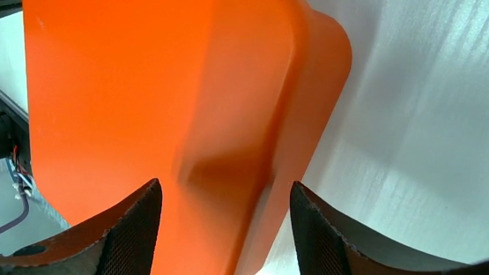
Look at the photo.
Before grasping the orange lid, should you move the gripper right?
Nope.
would 5.1 centimetres of forward travel leave the gripper short of the orange lid
Nope.
